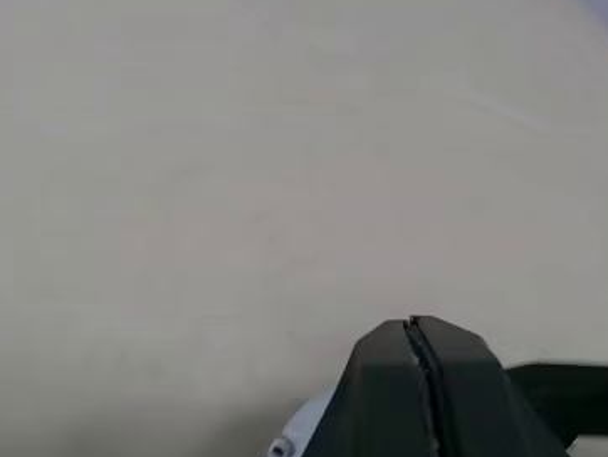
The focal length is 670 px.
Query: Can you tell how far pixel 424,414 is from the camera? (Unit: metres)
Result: Approximately 0.067 m.
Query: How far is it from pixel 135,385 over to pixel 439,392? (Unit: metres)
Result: 0.122 m or so.
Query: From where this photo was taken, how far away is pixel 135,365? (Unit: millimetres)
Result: Maybe 178 mm.
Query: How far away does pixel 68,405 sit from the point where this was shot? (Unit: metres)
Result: About 0.163 m.
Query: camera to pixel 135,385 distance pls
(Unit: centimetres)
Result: 17.4 cm or so.
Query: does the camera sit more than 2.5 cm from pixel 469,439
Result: Yes.
